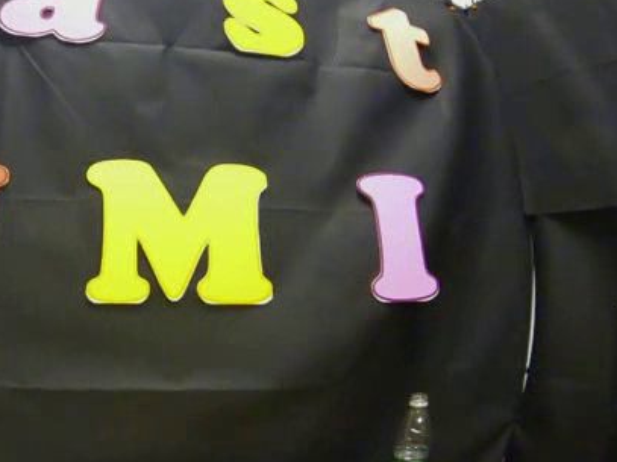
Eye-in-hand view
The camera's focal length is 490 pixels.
| the point at (417, 276) camera range | 95.0 cm. |
| the point at (173, 361) depth | 75.0 cm. |
| distance camera to the point at (6, 291) | 65.0 cm. |
| estimated depth of the point at (49, 161) | 73.0 cm. |
| the point at (366, 449) camera distance | 87.0 cm. |
| the point at (90, 205) depth | 74.7 cm. |
| the point at (273, 326) depth from viewpoint | 83.6 cm. |
